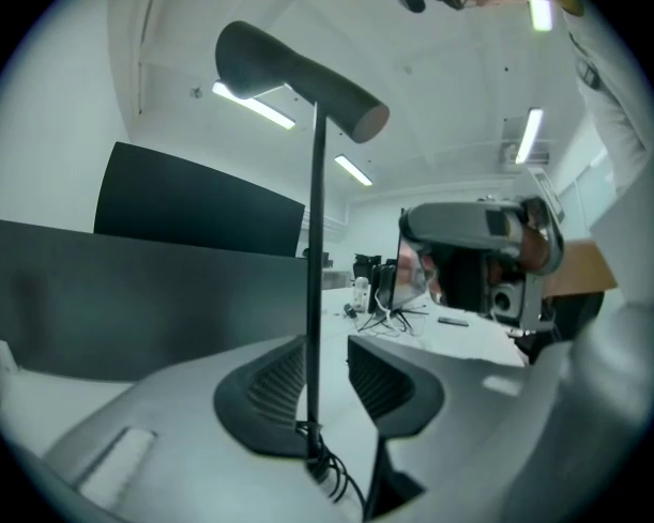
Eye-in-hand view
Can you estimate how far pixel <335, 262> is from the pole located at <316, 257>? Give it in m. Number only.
4.78
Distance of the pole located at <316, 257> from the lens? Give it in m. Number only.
0.11
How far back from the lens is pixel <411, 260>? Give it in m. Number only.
0.65
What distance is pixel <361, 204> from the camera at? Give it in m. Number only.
4.57
